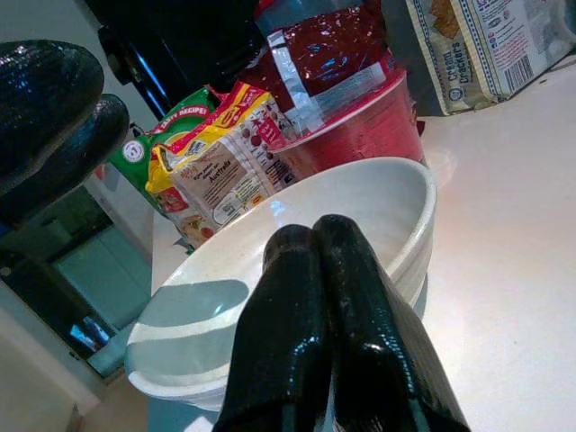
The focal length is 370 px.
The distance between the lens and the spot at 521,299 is 0.157 metres.
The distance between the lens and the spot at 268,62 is 0.394 metres.
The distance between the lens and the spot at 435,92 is 0.408 metres.
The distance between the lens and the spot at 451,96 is 0.390 metres.
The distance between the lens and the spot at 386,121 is 0.277 metres.
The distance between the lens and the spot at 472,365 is 0.142 metres.
